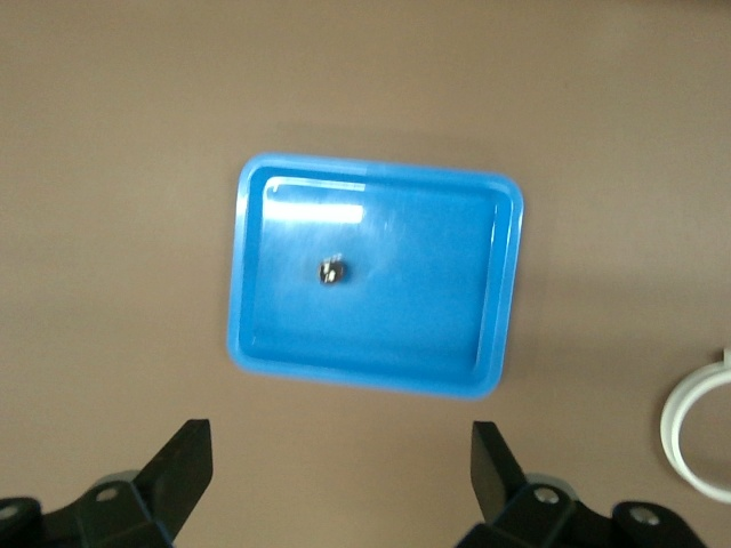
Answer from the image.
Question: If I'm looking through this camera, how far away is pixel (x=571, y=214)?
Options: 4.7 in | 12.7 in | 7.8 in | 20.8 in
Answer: 20.8 in

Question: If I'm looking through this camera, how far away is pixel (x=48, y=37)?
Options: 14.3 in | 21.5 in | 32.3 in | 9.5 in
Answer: 21.5 in

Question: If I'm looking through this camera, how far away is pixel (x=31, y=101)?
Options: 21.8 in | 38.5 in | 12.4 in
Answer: 21.8 in

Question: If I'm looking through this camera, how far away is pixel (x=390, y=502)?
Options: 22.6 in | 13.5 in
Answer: 22.6 in

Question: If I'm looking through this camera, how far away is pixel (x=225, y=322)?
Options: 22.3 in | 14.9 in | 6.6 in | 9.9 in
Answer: 22.3 in

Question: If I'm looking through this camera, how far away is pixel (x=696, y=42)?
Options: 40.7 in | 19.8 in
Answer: 19.8 in

